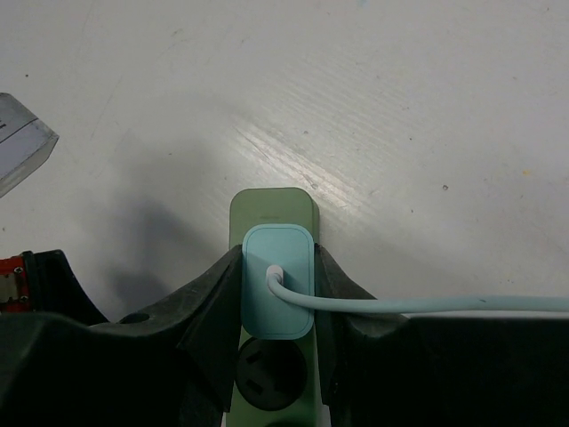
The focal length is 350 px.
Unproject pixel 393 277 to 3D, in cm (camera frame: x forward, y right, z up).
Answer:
(19.3, 5.6, -3.6)

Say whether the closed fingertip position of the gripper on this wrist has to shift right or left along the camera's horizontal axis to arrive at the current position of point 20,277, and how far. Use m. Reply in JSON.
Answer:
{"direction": "left", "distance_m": 0.092}

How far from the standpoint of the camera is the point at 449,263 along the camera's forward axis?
0.619ft

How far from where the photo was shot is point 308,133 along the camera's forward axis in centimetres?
21.0

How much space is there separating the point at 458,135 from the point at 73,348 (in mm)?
204

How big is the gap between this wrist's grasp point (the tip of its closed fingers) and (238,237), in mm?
36

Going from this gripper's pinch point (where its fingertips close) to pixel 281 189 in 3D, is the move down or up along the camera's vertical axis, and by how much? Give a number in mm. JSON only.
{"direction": "up", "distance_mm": 30}

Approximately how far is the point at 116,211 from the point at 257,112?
4.35 inches

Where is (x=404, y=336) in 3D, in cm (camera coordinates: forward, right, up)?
(4.0, 1.3, -1.4)

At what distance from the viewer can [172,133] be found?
0.737 feet

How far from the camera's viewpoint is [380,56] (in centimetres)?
20.8

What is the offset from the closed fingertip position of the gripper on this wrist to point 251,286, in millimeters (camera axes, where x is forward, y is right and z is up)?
(-19, -10, -9)

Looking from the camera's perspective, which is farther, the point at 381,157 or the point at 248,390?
the point at 381,157

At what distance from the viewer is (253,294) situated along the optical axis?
0.427ft

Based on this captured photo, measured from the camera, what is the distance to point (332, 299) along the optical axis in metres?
0.09

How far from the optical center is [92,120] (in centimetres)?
23.6

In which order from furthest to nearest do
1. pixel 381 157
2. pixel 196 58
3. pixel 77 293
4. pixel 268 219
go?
1. pixel 196 58
2. pixel 381 157
3. pixel 268 219
4. pixel 77 293

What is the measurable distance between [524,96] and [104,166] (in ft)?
0.85

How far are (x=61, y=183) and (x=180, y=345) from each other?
0.718ft

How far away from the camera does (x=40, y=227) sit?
233 mm

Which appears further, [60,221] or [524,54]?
[60,221]

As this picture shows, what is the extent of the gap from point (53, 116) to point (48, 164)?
34 millimetres

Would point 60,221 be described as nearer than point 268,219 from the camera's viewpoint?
No

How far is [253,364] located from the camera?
0.16 metres

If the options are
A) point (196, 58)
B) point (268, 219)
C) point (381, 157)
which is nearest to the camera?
point (268, 219)

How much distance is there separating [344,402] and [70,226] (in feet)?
0.74

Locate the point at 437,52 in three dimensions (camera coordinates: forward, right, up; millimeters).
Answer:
(202, 85, 93)
